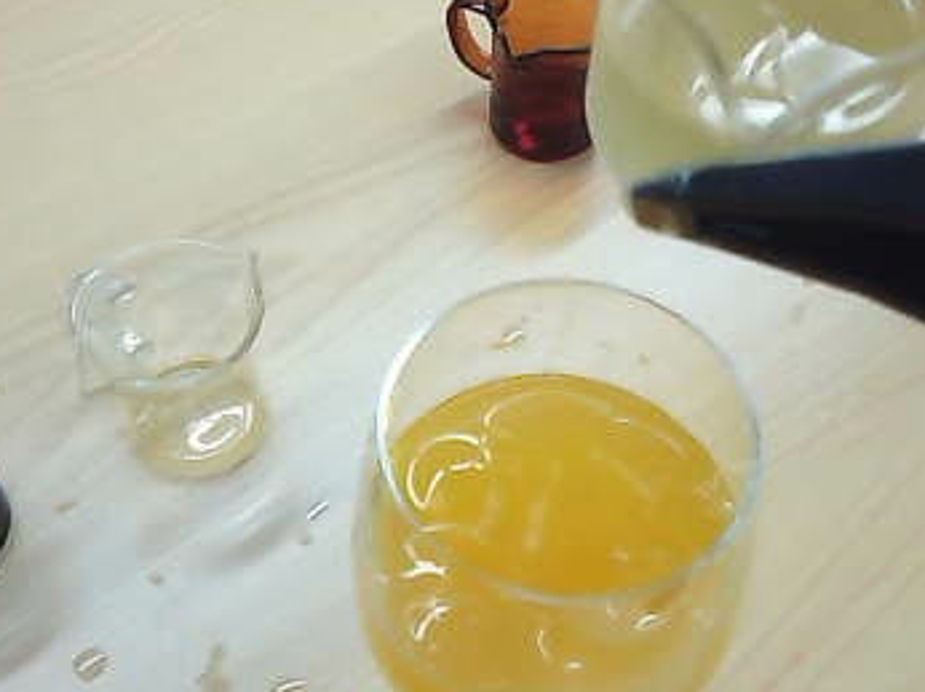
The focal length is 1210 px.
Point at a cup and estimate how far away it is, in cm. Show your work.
Location: (167, 319)
Edges: (78, 356), (247, 356)
Size in the image = 247 - 78 = 169 px
True size ~ 6.1 cm
Distance = focal length * true size / size in the image = 1210 * 6.1 / 169 = 43.7 cm
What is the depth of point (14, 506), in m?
0.411
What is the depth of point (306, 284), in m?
0.474
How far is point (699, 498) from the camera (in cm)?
22.5
